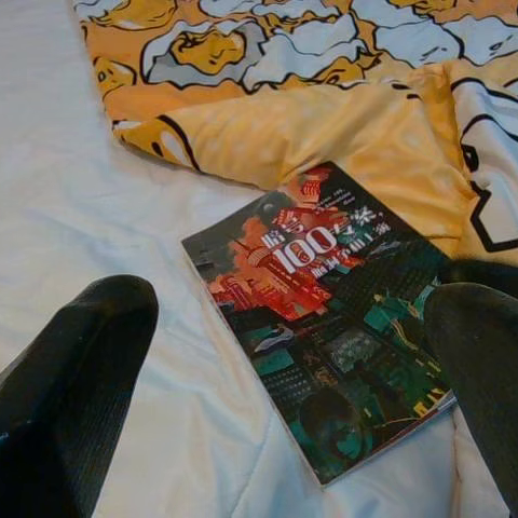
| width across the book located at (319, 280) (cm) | 15 |
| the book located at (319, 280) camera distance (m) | 0.31 |
